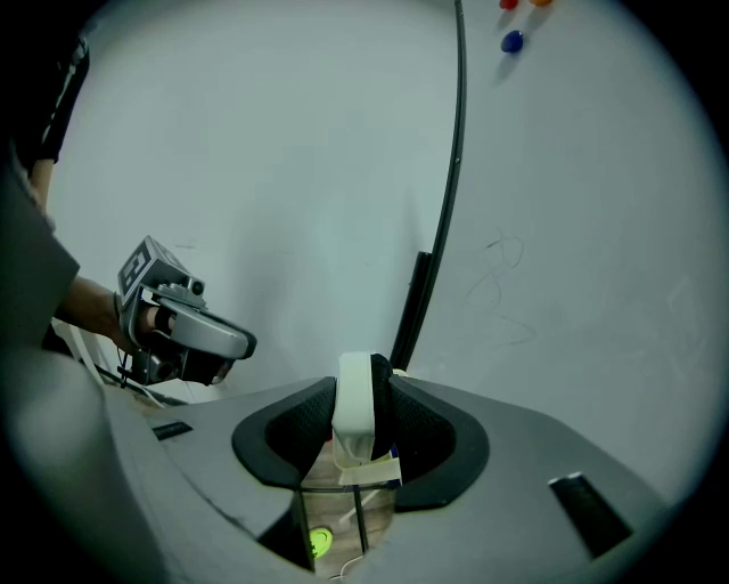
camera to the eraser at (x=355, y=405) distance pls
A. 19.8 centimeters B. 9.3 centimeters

B. 9.3 centimeters

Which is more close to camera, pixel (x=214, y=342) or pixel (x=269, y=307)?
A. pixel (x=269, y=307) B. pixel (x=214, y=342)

B. pixel (x=214, y=342)

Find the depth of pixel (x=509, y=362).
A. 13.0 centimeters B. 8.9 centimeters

B. 8.9 centimeters

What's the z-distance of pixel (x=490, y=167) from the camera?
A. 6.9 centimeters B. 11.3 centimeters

B. 11.3 centimeters

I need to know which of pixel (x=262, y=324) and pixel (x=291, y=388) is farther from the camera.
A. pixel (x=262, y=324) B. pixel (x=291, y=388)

A. pixel (x=262, y=324)

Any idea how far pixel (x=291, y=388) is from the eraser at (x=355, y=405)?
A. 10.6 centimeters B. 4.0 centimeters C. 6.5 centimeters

B. 4.0 centimeters

